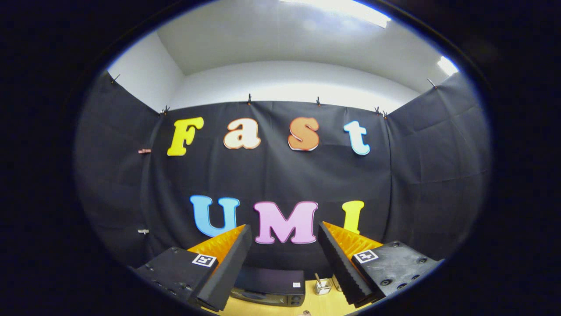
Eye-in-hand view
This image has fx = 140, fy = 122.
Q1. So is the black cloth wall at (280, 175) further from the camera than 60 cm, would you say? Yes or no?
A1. yes

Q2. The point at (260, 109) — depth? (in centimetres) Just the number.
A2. 86.9

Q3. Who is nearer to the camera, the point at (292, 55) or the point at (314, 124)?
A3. point at (314, 124)

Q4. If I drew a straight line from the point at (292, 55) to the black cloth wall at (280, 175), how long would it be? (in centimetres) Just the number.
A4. 173.0

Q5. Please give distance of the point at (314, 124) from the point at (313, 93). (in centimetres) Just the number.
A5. 66.9

